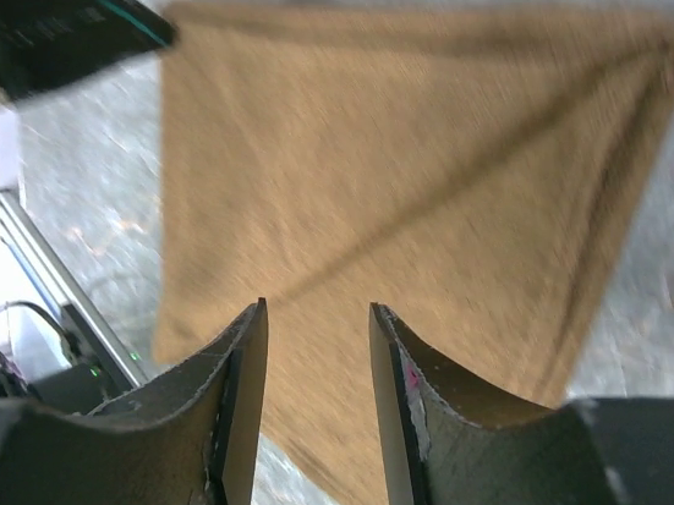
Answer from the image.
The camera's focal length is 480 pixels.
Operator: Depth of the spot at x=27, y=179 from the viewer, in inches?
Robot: 20.2 inches
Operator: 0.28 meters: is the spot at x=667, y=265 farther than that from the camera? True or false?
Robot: false
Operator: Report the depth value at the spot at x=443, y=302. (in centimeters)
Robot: 19.6 centimeters
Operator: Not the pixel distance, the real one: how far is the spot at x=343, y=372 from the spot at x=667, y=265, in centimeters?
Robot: 14.9 centimeters
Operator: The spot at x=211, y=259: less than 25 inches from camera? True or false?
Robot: true
